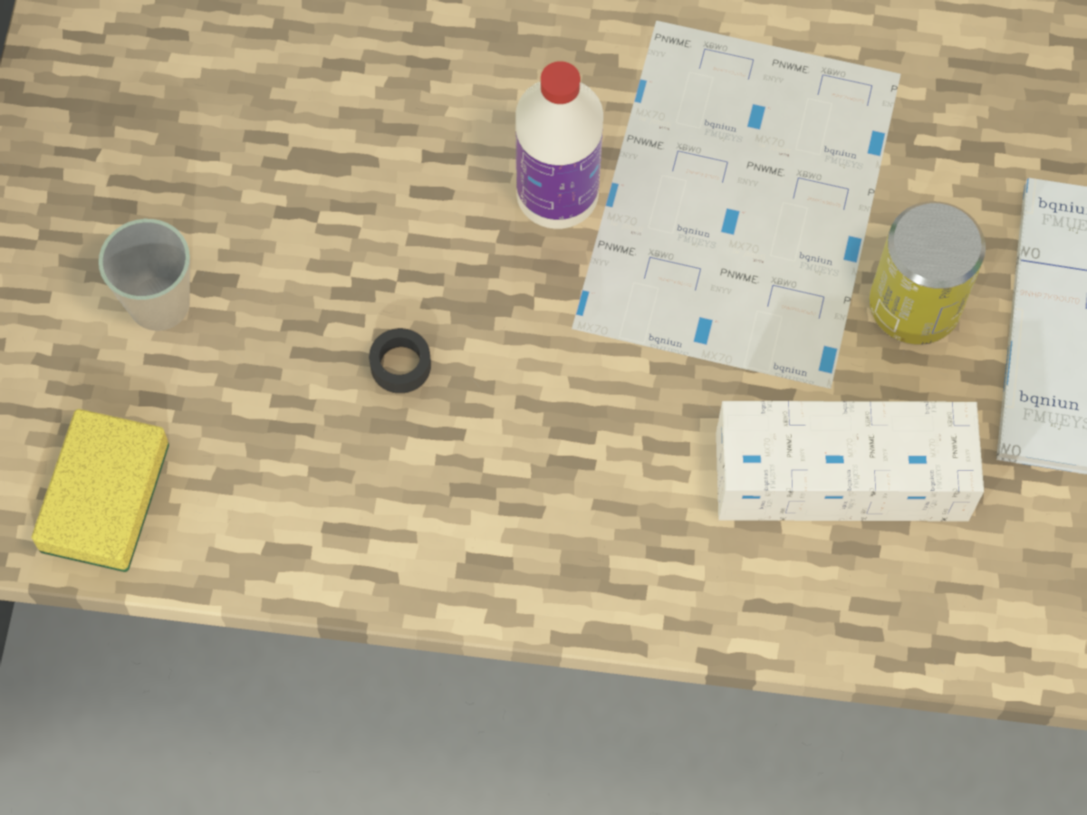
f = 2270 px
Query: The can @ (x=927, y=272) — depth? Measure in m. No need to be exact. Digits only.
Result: 1.7
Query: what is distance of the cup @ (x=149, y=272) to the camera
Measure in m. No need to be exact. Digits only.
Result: 1.8
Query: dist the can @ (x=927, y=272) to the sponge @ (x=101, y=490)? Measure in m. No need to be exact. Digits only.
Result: 0.6
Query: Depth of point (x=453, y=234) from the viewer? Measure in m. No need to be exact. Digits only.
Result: 1.8
